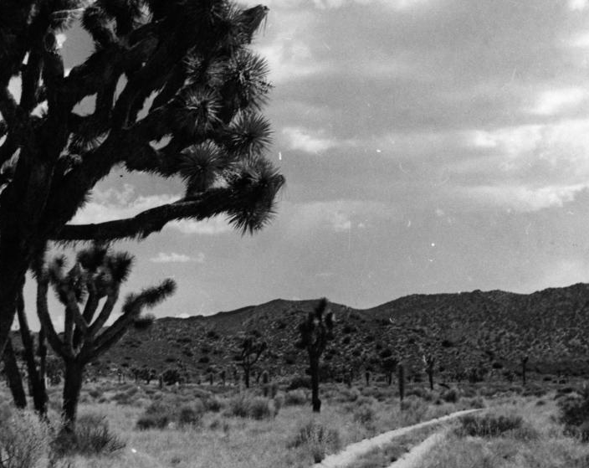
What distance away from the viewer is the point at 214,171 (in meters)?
12.8

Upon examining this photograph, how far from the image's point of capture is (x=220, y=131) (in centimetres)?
1308

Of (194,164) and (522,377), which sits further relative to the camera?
(522,377)

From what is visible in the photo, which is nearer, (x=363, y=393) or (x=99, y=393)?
(x=99, y=393)

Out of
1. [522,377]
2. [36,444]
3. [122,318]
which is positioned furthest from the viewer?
[522,377]

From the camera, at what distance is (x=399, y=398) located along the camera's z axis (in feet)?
172

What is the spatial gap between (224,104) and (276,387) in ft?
161

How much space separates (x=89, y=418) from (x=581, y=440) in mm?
14245

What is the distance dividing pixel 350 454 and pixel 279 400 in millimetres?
21107

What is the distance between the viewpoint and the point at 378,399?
52.0 meters

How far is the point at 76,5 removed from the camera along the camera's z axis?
12205mm

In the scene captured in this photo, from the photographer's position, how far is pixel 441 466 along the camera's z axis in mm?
17492

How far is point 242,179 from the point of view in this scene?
43.0 ft

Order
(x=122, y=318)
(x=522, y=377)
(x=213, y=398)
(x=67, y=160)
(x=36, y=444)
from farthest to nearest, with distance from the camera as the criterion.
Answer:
(x=522, y=377), (x=213, y=398), (x=122, y=318), (x=67, y=160), (x=36, y=444)

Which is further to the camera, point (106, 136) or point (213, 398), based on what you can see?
point (213, 398)

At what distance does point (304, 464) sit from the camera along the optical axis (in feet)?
63.2

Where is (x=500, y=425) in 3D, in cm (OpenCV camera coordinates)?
(652, 608, 2789)

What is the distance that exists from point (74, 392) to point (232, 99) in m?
12.3

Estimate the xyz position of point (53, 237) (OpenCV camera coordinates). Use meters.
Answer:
(-3.60, 0.05, 12.47)

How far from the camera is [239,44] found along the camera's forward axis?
12915mm

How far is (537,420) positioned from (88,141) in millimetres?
25009

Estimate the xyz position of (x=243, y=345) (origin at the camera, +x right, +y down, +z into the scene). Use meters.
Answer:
(-4.21, 9.14, 70.11)

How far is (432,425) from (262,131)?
891 inches
